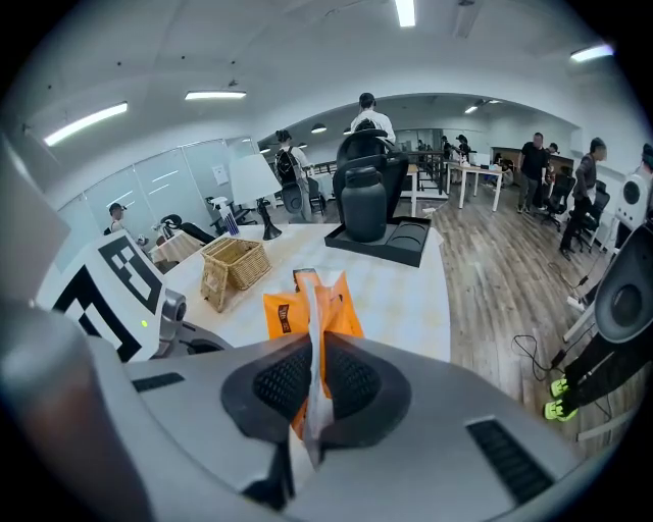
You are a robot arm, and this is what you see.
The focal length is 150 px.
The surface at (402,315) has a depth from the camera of 26.0 cm.
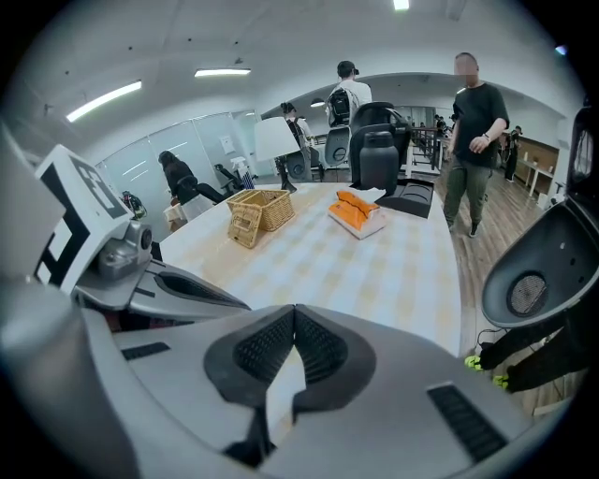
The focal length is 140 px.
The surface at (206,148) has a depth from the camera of 281.8 cm.
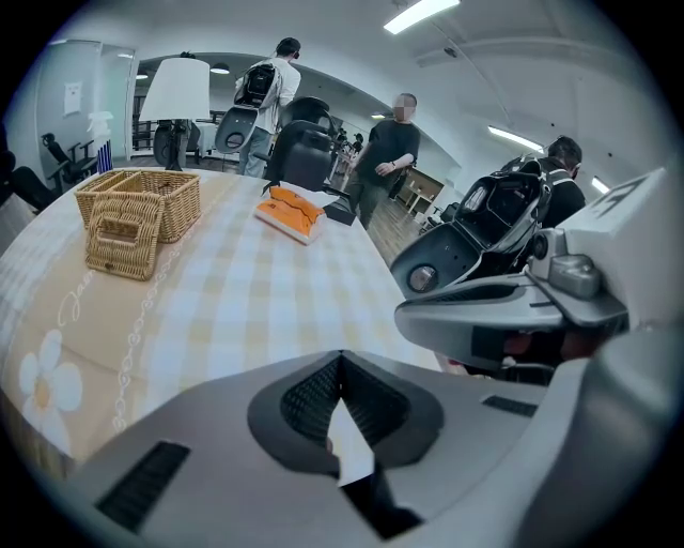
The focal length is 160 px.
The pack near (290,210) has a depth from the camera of 34.7 cm.
